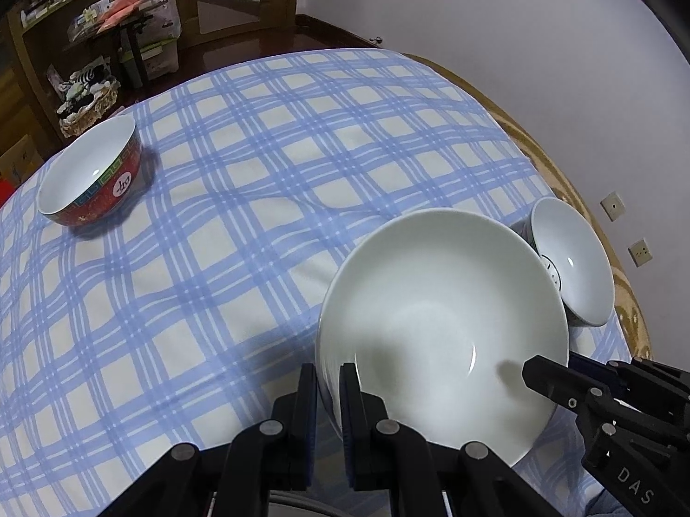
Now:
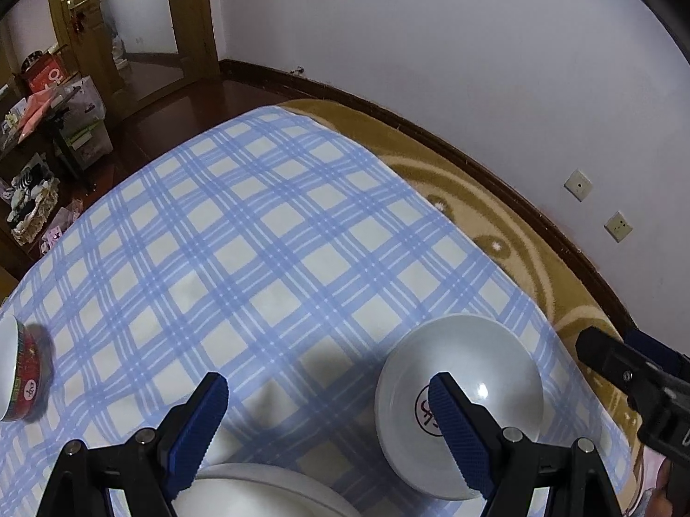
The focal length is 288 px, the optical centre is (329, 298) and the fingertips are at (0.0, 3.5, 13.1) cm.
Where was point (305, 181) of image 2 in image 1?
[415, 102]
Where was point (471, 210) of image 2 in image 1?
[547, 169]
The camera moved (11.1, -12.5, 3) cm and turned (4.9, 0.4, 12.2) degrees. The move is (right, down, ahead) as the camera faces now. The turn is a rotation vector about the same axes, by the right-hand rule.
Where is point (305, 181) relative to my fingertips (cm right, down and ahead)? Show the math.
In image 1: (415, 102)
Lens distortion: too large to triangulate
Depth by eye ≈ 26.8 cm
Right of the camera ≈ -2.4 cm
Down from the camera ≈ -11.6 cm
From the fingertips = (right, down, depth) − fingertips = (-2.4, -11.6, 26.8) − (0.0, 3.5, 13.1) = (-2.4, -15.1, 13.7) cm
Is that point where the fingertips would close? no
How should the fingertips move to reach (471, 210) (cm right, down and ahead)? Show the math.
In image 1: (547, 169)
Lens distortion: too large to triangulate
Depth by eye ≈ 28.6 cm
Right of the camera ≈ 16.1 cm
Down from the camera ≈ -10.0 cm
From the fingertips = (right, down, depth) − fingertips = (16.1, -10.0, 28.6) − (0.0, 3.5, 13.1) = (16.1, -13.5, 15.5) cm
Is that point where the fingertips would close? no
